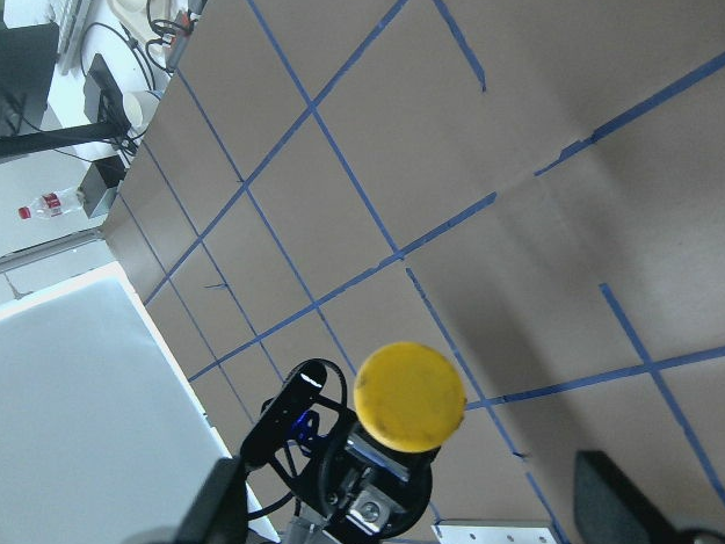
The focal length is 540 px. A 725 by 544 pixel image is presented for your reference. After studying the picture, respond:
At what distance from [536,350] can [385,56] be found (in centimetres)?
39.8

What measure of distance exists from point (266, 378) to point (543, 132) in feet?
2.68

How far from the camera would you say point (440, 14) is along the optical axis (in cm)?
57.4

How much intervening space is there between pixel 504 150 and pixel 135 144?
0.95m

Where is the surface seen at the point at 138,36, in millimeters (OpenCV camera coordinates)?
(-439, -462, 1060)

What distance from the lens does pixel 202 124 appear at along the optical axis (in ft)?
3.14

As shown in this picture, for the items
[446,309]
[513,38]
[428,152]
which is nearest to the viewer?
[513,38]

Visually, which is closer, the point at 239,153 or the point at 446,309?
the point at 446,309

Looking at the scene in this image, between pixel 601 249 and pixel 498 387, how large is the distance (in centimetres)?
25.3

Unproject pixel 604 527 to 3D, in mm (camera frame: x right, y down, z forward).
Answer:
(57, 60, 126)

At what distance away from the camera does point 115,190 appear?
1376mm

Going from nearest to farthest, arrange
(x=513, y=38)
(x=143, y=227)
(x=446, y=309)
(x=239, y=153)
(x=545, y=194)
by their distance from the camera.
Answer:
1. (x=513, y=38)
2. (x=545, y=194)
3. (x=446, y=309)
4. (x=239, y=153)
5. (x=143, y=227)

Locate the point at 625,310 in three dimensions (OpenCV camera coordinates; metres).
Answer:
(0.274, 0.040, 0.558)

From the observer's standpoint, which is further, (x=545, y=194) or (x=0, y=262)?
(x=0, y=262)

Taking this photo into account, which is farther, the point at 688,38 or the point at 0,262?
the point at 0,262

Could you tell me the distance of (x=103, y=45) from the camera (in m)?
1.21

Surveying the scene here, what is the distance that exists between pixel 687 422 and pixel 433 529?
535 mm

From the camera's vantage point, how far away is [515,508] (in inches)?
30.97

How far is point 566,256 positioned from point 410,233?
0.21 m

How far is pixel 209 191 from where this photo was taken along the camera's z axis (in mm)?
1029

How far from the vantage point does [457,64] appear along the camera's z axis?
582 mm

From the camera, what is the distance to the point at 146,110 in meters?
1.10

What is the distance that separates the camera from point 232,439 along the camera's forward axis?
4.640 feet
